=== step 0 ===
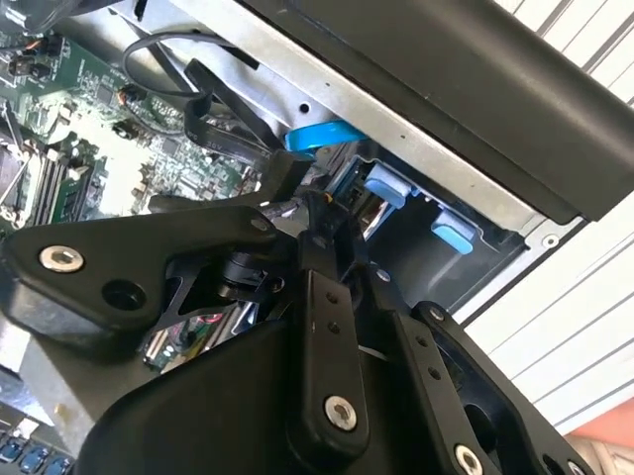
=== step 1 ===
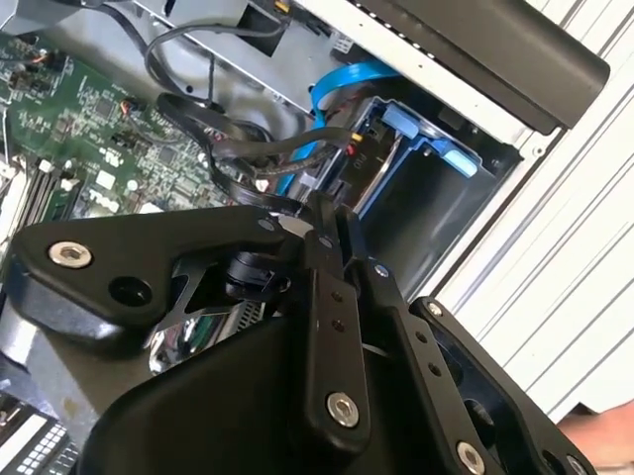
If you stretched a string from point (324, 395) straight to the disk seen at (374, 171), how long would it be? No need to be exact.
14cm

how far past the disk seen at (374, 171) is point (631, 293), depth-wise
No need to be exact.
16cm

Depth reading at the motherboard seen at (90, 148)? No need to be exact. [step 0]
32cm

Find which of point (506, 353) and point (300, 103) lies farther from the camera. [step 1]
Point (506, 353)

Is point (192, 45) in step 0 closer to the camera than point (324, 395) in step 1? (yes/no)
No

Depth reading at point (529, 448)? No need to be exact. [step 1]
8cm

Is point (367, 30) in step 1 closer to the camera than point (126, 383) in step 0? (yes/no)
No

